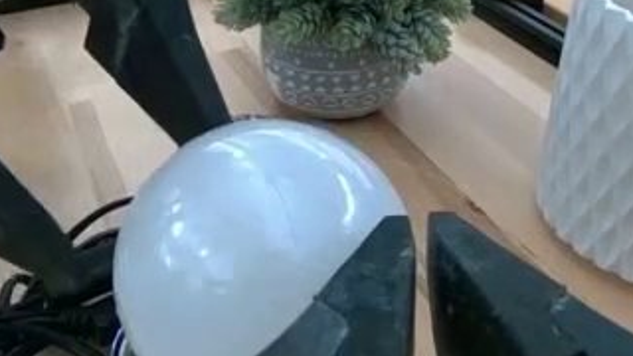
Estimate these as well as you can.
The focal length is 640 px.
What distance is the spot at (242,331) from the camera at? A rough figure will do. Tell me briefly.
=> That's 11 cm.
Is it the spot at (612,125) or the spot at (321,82) that's closer to the camera? Tell me briefly.
=> The closer one is the spot at (612,125).
what is distance of the spot at (361,14) to the camera
A rough figure will do. Tell me briefly.
=> I'd say 32 cm.
How far into the scene is the spot at (351,107), counting from the camera? A rough figure will do. Tell me briefly.
=> Roughly 37 cm from the viewpoint.
how far is the spot at (444,260) from the spot at (361,14) in real life
A rough figure will do. Tell me briefly.
=> Somewhere around 24 cm.
Which one is closer to the lens, the spot at (444,260) or the spot at (457,14), in this image? Tell me briefly.
=> That would be the spot at (444,260).
